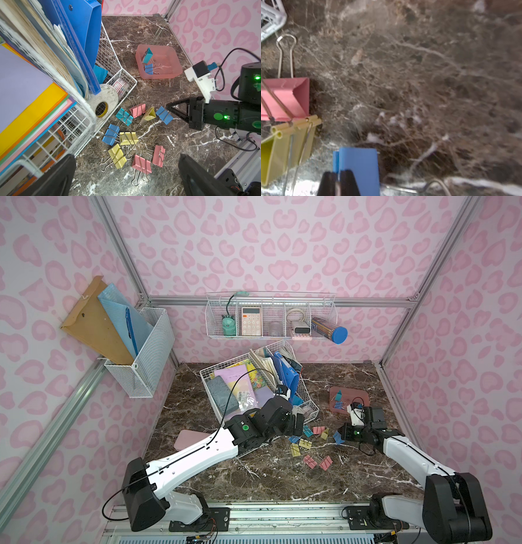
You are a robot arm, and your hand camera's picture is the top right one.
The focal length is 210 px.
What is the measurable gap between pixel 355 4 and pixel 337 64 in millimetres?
46

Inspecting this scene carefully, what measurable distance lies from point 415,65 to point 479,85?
38 millimetres

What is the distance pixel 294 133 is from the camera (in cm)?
12.5

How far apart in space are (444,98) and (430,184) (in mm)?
52

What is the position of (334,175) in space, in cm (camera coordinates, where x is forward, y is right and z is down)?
(9.2, -2.5, 3.1)

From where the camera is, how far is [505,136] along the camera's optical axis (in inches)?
5.71

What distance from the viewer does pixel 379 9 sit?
0.149 metres

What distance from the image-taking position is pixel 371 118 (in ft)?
0.507

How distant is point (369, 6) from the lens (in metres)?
0.150

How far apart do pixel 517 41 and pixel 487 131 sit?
0.172 ft

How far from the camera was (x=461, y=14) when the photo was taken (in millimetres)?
144

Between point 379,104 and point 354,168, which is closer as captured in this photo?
point 354,168

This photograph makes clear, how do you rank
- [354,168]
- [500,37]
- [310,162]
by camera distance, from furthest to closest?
[310,162] → [500,37] → [354,168]

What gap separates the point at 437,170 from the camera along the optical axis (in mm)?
151

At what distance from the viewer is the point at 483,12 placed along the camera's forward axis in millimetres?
142

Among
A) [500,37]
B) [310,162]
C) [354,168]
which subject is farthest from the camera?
[310,162]

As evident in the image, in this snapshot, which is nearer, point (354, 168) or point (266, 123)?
point (354, 168)

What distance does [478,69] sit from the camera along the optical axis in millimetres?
144

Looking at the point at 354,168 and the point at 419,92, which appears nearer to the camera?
the point at 354,168

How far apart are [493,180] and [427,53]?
0.078 m

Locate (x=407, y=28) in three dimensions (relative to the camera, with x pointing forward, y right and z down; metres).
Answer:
(0.148, 0.011, -0.046)

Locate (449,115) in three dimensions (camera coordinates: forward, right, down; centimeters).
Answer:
(14.8, 3.4, 0.9)

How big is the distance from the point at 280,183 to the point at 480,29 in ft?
0.606
